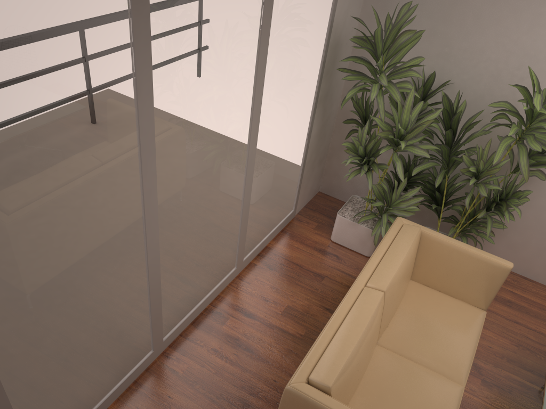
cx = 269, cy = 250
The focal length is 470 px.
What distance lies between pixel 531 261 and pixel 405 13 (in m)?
2.54

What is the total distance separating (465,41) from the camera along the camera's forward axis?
365 centimetres

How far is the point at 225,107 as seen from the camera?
8.75 ft

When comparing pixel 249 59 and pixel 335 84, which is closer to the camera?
pixel 249 59

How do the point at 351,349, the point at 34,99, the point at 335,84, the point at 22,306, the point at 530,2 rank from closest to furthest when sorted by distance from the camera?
the point at 34,99, the point at 22,306, the point at 351,349, the point at 530,2, the point at 335,84

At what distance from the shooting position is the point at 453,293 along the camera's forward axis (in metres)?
3.50

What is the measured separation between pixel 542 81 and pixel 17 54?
3.58 meters

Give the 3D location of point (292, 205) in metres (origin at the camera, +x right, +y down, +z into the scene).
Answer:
(0.22, -0.43, 4.49)

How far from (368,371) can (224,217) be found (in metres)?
1.39

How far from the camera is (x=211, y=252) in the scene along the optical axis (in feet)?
10.9

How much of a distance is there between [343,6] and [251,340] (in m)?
2.61

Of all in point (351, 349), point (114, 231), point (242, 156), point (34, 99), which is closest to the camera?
point (34, 99)

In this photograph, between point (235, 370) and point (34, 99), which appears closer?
point (34, 99)

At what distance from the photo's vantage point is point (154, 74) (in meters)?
2.04

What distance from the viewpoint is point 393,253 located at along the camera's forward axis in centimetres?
313

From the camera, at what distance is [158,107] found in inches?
84.7

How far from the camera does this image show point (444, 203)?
407 cm

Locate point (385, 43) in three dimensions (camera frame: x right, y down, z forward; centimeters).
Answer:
(82, -145, 331)

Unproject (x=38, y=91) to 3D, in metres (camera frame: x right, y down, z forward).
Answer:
(-0.77, -0.53, 1.58)

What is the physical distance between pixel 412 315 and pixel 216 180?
1.64 m

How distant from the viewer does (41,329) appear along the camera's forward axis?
6.86 ft

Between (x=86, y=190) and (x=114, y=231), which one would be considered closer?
(x=86, y=190)

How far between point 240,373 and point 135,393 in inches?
27.7
